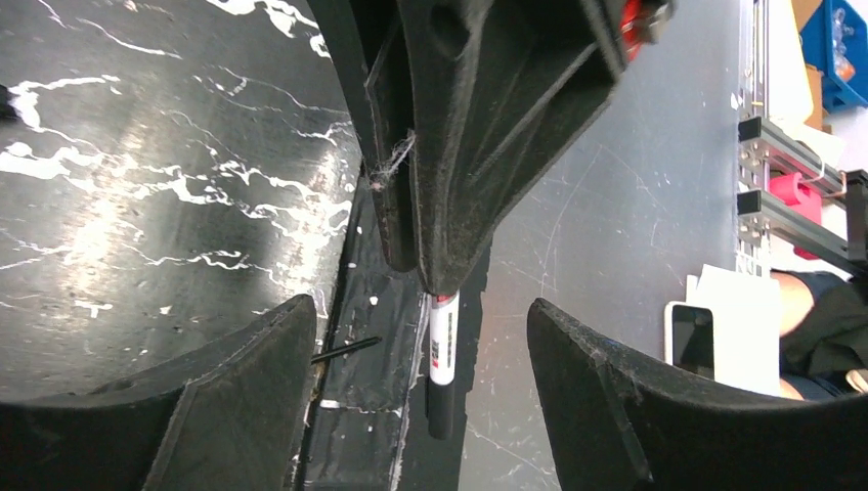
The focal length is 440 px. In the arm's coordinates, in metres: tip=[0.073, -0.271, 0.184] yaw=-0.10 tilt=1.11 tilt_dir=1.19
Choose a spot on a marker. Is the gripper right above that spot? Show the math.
Marker: pixel (444, 304)
Spot straight below the gripper: (418, 302)
Error right in the image ≈ 0.006 m
Error up in the image ≈ 0.000 m
Image right, in the arm's axes = (cos(yaw), sin(yaw)) = (cos(-0.10), sin(-0.10)) = (0.995, -0.100)
Image up, in the arm's axes = (-sin(yaw), cos(yaw)) = (0.100, 0.995)
Move = error right × image right + error up × image up = 0.006 × (0.995, -0.100) + 0.000 × (0.100, 0.995) = (0.006, -0.001) m
Goal = tip + move = (0.073, -0.271) + (0.006, -0.001) = (0.079, -0.272) m
Length of the move = √(0.006² + (-0.001)²) = 0.006 m
Lined up (within 0.02 m)? 0.006 < 0.02, so yes
